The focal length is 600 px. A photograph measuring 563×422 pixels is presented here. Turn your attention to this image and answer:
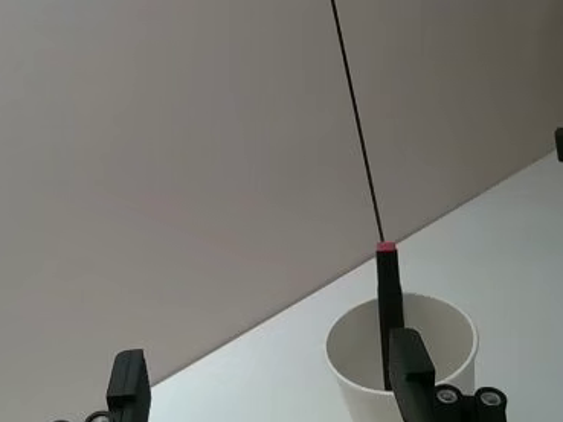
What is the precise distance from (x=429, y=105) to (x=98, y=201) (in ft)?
1.126

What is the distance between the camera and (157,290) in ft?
1.590

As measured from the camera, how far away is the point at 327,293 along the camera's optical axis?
571 mm

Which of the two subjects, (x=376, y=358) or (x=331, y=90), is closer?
(x=376, y=358)

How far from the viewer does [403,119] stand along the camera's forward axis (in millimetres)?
590

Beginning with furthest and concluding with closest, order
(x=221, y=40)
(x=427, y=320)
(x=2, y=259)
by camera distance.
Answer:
(x=221, y=40), (x=2, y=259), (x=427, y=320)

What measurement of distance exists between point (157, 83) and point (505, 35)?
0.394 metres

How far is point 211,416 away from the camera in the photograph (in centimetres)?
46.2

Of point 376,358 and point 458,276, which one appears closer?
point 376,358

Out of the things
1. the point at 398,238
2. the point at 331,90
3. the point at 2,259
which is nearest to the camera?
the point at 2,259

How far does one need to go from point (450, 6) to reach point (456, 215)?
215mm

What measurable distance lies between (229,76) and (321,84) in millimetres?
93

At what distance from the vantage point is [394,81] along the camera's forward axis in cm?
57.1

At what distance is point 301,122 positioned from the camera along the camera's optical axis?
0.522 m

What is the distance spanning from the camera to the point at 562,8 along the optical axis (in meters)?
0.672

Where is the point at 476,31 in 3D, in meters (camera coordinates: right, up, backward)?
(0.199, 0.184, -0.612)

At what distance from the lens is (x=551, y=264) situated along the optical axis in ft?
1.812

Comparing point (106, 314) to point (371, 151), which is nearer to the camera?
point (106, 314)

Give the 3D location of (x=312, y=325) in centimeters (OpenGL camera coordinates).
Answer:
(2.6, -9.8, -53.4)

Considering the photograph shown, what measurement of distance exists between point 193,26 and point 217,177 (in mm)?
122

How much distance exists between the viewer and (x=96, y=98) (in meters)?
0.416

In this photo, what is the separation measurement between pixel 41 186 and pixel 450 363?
288 mm

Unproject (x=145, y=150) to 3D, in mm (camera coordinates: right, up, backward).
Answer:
(-103, 46, -447)
